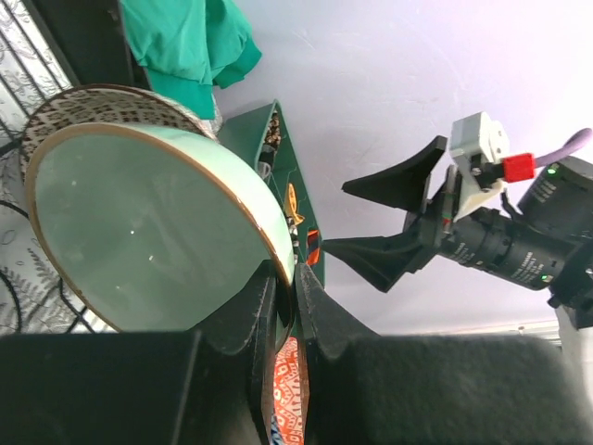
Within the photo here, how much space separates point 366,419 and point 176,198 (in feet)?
0.500

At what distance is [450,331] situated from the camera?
33.38 inches

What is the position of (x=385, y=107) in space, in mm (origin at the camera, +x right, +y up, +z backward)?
(148, 182, -554)

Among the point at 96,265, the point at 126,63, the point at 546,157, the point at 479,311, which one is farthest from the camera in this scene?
the point at 479,311

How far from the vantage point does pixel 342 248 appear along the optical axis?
355 mm

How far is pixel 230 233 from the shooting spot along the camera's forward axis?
170 mm

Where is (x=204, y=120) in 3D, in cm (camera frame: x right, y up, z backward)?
(-11.1, 13.7, -47.5)

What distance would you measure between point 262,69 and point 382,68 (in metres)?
0.174

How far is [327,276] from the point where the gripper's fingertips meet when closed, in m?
0.646

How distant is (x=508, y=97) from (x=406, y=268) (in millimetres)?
379

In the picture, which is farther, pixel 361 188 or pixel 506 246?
pixel 361 188

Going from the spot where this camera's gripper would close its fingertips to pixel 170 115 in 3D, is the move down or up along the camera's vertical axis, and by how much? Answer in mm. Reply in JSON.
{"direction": "up", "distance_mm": 70}

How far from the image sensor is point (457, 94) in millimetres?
533

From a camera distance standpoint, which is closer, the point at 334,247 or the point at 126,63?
the point at 126,63

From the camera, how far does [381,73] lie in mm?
527

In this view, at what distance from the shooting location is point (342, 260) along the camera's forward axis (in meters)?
0.368

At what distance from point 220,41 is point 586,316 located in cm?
48.1

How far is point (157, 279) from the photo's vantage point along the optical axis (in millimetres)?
193

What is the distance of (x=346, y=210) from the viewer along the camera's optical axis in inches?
26.30

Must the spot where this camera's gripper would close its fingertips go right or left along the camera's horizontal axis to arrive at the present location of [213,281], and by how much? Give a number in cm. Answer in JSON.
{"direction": "left", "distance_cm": 3.8}

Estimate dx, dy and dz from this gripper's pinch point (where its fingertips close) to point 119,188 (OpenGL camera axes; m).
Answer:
(-0.076, 0.035, -0.016)

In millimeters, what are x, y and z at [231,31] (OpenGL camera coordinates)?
(-70, 235, -437)

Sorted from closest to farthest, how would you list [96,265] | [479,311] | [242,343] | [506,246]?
[242,343], [96,265], [506,246], [479,311]

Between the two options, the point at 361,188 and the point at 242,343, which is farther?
the point at 361,188

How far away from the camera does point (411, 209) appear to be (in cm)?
39.6

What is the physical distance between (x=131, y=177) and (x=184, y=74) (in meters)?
0.207
